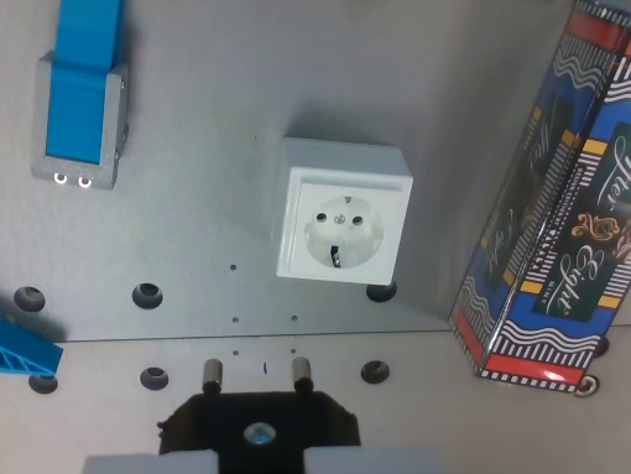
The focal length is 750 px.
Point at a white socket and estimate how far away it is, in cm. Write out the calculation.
Location: (348, 191)
Endpoints: (337, 280), (348, 143)
Apparent span = sqrt((348 - 337)**2 + (280 - 143)**2) = 137 px
Actual span ~ 7.3 cm
Distance from the camera = focal length * actual span / apparent span = 750 * 7.3 / 137 = 40.0 cm
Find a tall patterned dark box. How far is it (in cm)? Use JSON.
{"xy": [552, 271], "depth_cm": 37.6}
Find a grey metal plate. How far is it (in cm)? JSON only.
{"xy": [422, 58], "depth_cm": 38.6}
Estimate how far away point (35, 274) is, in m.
0.438
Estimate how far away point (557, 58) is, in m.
0.382
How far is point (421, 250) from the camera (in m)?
0.436
